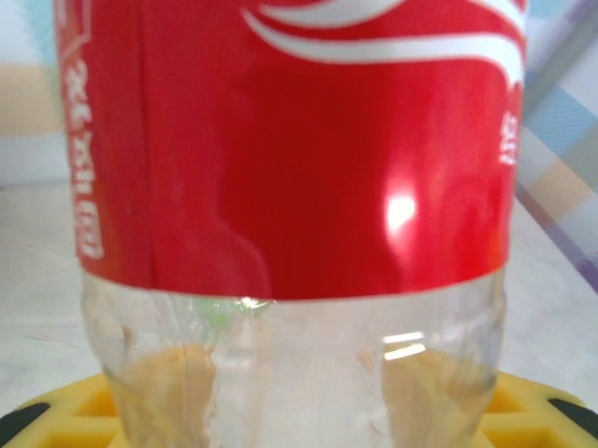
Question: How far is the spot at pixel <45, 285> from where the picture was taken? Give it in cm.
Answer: 39.8 cm.

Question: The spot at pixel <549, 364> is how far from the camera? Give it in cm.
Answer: 48.8 cm.

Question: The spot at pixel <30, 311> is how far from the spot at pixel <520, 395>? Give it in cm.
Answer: 44.9 cm.

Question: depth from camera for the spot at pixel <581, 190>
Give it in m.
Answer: 0.657 m.

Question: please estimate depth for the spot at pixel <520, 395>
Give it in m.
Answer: 0.064 m.

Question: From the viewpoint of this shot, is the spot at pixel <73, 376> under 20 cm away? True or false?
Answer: False.

